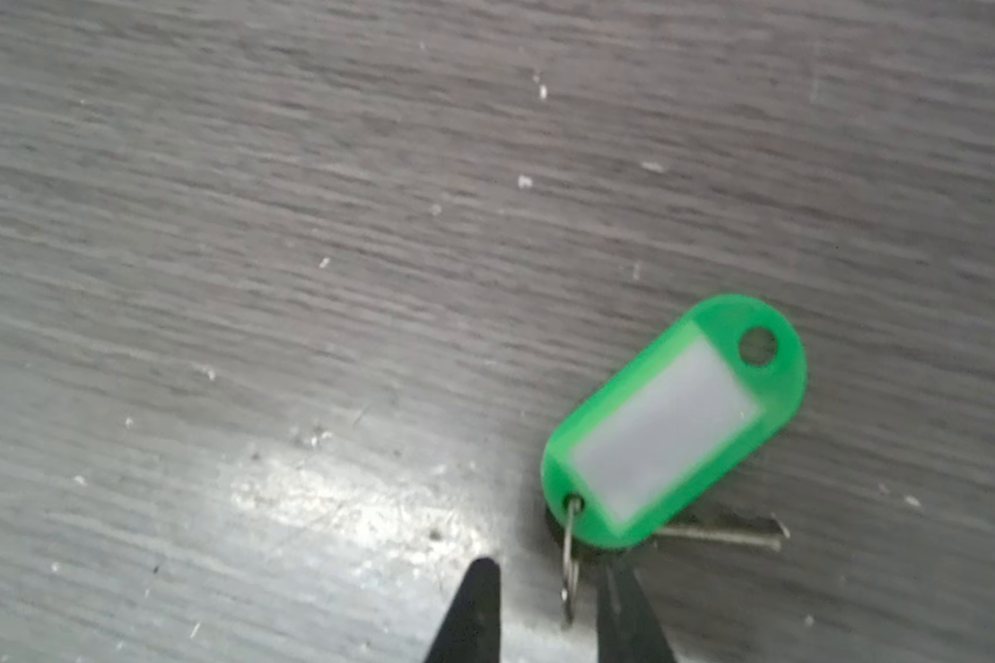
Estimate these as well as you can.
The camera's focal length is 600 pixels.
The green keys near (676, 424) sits 32 mm from the gripper's fingertips.
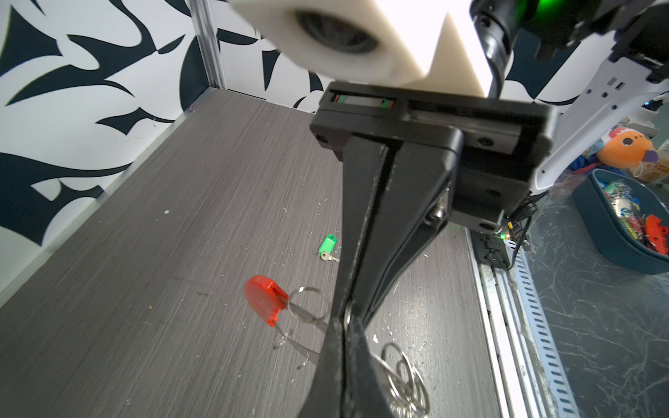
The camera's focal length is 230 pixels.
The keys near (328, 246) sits 353 mm from the gripper's fingertips.
